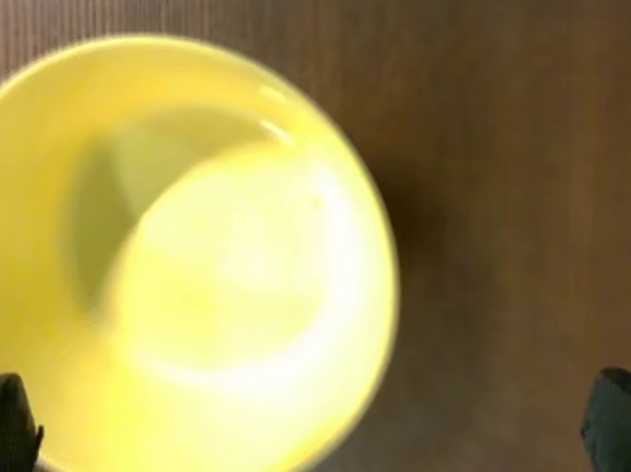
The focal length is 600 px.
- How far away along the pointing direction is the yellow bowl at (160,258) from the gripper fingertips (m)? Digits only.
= 0.098
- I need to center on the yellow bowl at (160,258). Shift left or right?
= left
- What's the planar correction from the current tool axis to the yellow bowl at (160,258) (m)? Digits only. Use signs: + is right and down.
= (-0.051, 0.035)
